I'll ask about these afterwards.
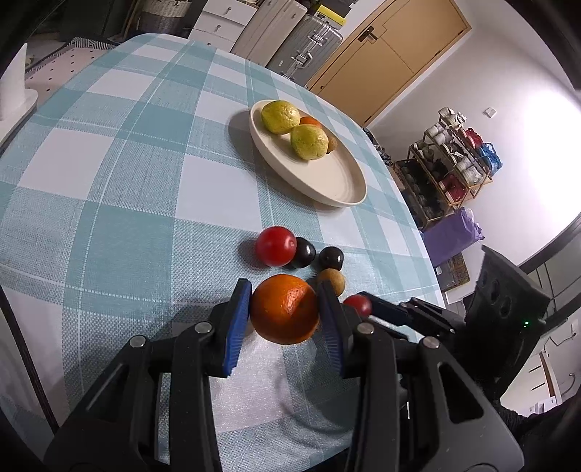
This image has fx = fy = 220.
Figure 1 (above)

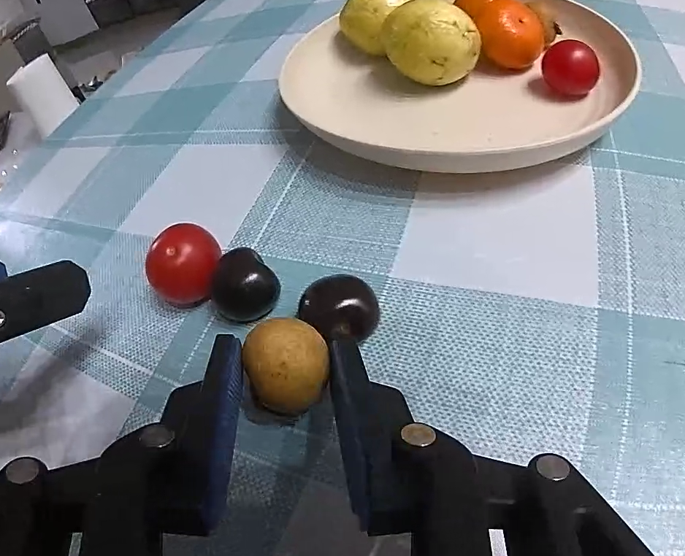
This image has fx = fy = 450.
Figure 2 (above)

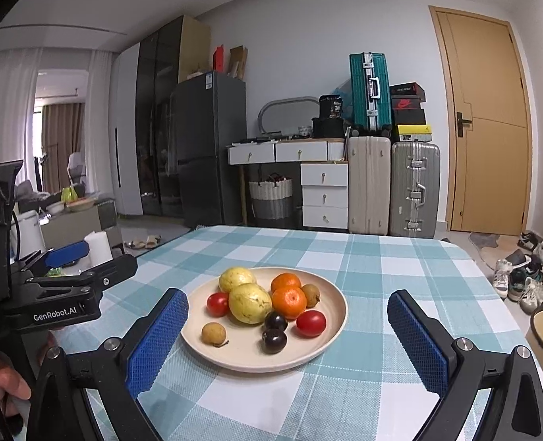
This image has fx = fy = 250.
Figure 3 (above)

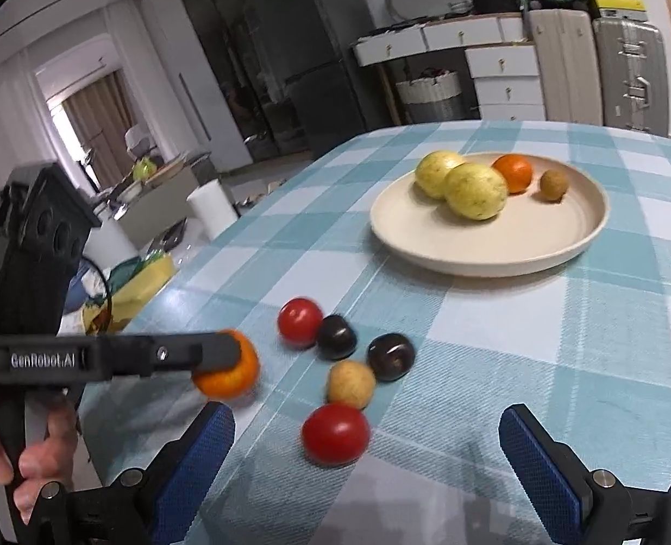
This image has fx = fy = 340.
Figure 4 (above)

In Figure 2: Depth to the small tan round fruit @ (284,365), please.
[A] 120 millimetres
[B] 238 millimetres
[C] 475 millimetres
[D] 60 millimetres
[A]

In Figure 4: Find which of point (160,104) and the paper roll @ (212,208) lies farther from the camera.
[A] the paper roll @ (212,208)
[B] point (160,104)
[B]

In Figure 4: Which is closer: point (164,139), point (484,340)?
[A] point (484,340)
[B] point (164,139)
[A]

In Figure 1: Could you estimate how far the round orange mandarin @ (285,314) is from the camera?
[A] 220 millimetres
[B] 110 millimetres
[B]

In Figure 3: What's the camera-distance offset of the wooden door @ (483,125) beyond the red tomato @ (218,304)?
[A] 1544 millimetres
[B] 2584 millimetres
[A]

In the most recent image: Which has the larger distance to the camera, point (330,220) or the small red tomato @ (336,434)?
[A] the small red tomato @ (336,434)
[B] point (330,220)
[B]

